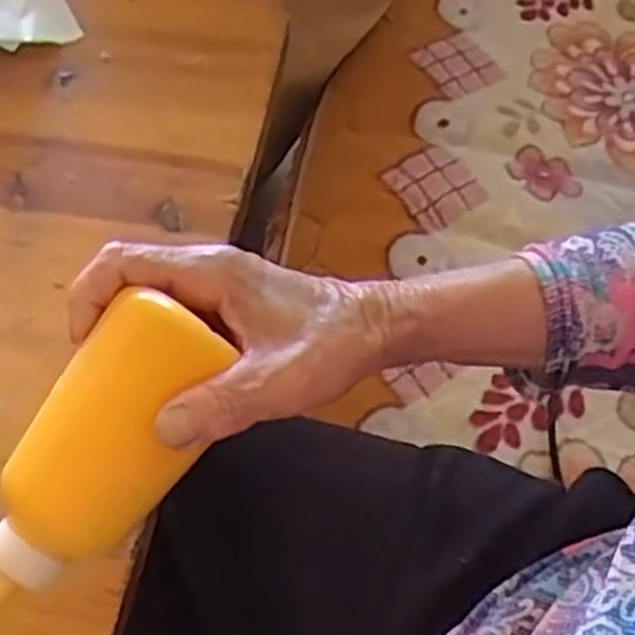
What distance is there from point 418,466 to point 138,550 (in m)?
0.179

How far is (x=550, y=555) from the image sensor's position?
0.416m

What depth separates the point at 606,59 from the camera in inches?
31.11

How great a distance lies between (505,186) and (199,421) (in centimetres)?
46.1

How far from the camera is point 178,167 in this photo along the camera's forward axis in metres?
0.470

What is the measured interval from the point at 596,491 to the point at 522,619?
12.1 cm

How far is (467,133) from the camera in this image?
71.7cm

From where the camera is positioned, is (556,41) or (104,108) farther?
(556,41)

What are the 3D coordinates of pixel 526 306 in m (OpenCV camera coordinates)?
(0.089, -0.004, 0.358)

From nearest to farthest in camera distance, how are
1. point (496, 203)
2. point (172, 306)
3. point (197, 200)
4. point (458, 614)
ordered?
point (172, 306)
point (458, 614)
point (197, 200)
point (496, 203)

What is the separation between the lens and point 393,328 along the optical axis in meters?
0.343

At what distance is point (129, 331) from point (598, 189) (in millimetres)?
526

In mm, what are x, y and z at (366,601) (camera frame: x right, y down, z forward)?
(25, 147, 431)

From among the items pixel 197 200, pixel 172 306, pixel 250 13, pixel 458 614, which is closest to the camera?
pixel 172 306

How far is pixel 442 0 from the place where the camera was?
2.601 ft

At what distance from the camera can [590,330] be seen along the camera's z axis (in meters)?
0.364

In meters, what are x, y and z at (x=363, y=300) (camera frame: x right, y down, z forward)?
(0.019, -0.007, 0.341)

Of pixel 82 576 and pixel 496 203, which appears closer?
pixel 82 576

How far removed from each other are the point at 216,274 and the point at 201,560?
7.89 inches

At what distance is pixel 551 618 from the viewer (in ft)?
1.066

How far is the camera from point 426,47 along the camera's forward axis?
2.524ft

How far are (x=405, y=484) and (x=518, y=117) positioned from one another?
0.401 metres

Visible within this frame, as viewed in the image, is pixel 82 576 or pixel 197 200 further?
pixel 197 200
